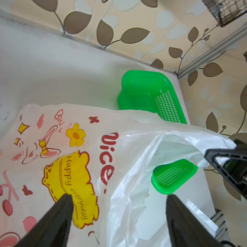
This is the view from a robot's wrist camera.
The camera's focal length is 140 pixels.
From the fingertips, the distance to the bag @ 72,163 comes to 119 millimeters.
